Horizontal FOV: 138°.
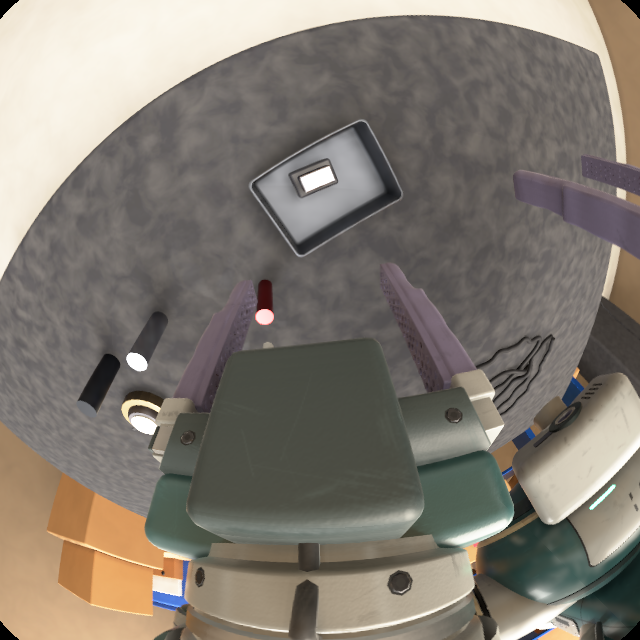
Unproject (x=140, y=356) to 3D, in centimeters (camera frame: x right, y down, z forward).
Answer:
(-26.5, 5.4, 32.7)

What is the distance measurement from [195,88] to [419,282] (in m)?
0.511

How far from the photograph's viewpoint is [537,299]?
1.925ft

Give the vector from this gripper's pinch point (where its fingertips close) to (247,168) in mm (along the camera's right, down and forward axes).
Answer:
(-103, -195, 163)

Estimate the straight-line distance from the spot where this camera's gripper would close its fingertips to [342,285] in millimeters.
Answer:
300

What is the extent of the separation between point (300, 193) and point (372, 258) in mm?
174

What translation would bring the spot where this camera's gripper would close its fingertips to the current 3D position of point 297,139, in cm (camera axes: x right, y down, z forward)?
(-3.0, -23.6, 15.2)

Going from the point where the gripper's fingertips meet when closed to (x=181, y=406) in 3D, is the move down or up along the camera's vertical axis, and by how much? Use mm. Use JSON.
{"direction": "down", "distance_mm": 53}

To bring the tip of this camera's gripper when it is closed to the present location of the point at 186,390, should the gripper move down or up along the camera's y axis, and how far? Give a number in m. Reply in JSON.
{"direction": "down", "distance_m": 0.050}

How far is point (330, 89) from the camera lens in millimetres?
281

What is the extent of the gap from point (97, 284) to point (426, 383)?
1.752ft

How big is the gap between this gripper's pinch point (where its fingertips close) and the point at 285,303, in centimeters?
30.0

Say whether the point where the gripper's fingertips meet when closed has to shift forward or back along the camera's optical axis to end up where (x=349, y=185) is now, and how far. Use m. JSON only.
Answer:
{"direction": "forward", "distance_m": 0.199}

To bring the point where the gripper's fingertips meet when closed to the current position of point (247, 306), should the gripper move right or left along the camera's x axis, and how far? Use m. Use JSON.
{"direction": "left", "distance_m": 0.040}

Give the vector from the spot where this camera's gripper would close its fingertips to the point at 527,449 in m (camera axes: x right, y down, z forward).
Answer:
(0.198, 0.146, 0.007)

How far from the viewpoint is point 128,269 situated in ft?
1.207

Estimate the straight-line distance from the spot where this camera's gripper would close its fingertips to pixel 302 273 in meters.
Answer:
0.276

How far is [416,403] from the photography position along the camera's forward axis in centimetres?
6.1

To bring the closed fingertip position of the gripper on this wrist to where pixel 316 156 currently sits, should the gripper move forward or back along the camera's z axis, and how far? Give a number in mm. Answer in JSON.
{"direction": "forward", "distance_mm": 167}

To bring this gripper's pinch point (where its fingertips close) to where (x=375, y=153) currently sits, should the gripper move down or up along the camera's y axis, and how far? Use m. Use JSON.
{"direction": "up", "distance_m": 0.213}
